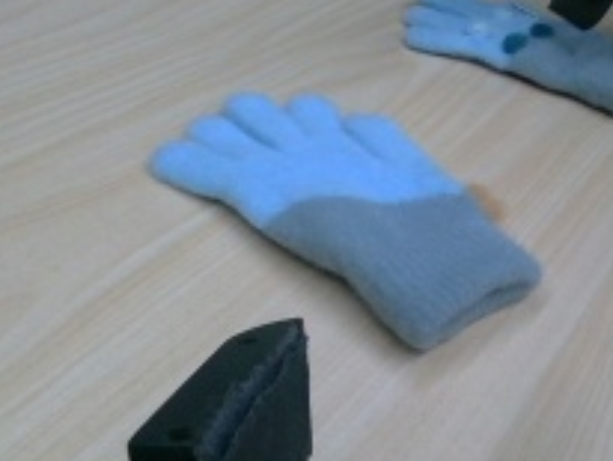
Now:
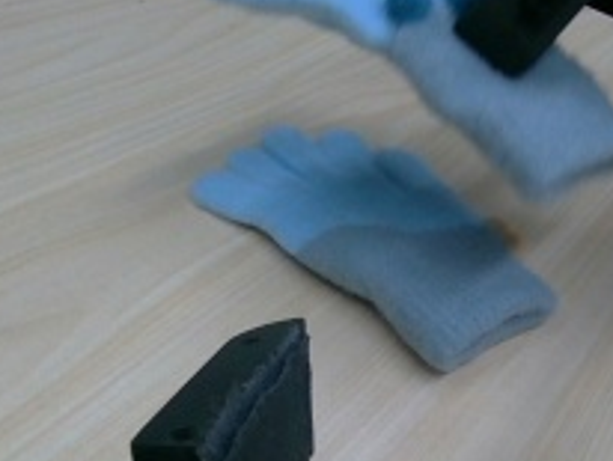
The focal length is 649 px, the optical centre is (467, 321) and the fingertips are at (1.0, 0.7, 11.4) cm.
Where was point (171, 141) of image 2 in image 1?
[128, 110]
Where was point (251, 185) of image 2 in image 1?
[214, 156]
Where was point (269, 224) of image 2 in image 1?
[234, 197]
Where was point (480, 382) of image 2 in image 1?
[461, 360]
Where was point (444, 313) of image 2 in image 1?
[422, 289]
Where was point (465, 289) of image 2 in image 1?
[444, 263]
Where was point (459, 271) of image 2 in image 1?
[437, 243]
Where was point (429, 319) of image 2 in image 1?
[407, 295]
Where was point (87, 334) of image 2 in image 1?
[38, 320]
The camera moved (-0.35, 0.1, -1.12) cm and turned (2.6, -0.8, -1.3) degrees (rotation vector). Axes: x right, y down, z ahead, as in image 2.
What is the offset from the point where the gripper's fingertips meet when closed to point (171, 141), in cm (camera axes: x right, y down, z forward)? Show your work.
Same point in image 1: (128, 110)
Lens distortion: small
With the camera's turn undone = (128, 110) rotated by (-2.6, 0.8, 1.3) degrees = (148, 136)
Disparity in x = 148 - 171 = -23 px
Pixels from centre = 148 - 467 = -319 px
Depth = (focal length · move right - pixels from centre · move ahead) / disparity = (649 · (-0.35) - (-319) · (-1.12)) / (-23) = (-227.15 - 357.28) / (-23) = -584.43 / (-23) = 25.4 cm
Right of the camera = (x - centre x) · depth / focal length = (171 - 467) · 25.4 / 649 = -11.6 cm
Down from the camera = (y - centre y) · depth / focal length = (141 - 321) · 25.4 / 649 = -7.0 cm
From the fingertips = (right, down, depth) - fingertips = (-11.6, -7.0, 25.4) - (1.0, 0.7, 11.4) = (-12.6, -7.7, 14.0) cm
Between the fingers? no
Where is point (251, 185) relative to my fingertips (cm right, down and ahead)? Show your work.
Same point in image 1: (214, 156)
Lens distortion: small
With the camera's turn undone = (214, 156) rotated by (-2.6, 0.8, 1.3) degrees = (230, 182)
Disparity in x = 230 - 251 = -21 px
Pixels from centre = 230 - 467 = -237 px
Depth = (focal length · move right - pixels from centre · move ahead) / disparity = (649 · (-0.35) - (-237) · (-1.12)) / (-21) = (-227.15 - 265.44) / (-21) = -492.59 / (-21) = 23.5 cm
Right of the camera = (x - centre x) · depth / focal length = (251 - 467) · 23.5 / 649 = -7.8 cm
Down from the camera = (y - centre y) · depth / focal length = (185 - 321) · 23.5 / 649 = -4.9 cm
From the fingertips = (right, down, depth) - fingertips = (-7.8, -4.9, 23.5) - (1.0, 0.7, 11.4) = (-8.8, -5.6, 12.1) cm
Between the fingers? no
